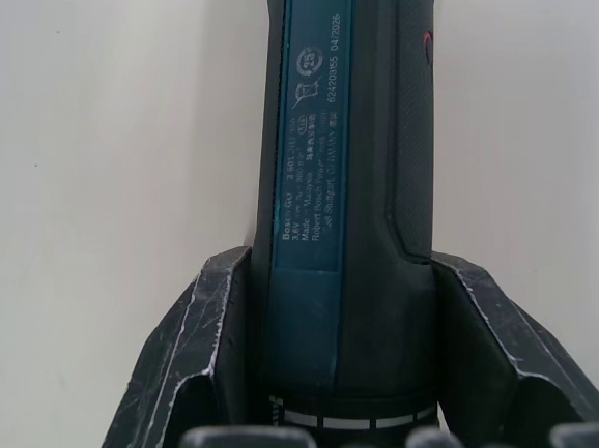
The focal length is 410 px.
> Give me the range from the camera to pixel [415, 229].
7.5 cm.
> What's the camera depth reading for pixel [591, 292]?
9.4 cm.
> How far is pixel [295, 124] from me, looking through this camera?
7.7 cm.
